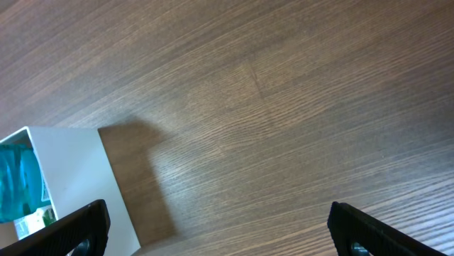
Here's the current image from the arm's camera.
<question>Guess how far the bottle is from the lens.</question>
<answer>9.1 inches</answer>
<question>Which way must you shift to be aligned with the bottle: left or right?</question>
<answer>left</answer>
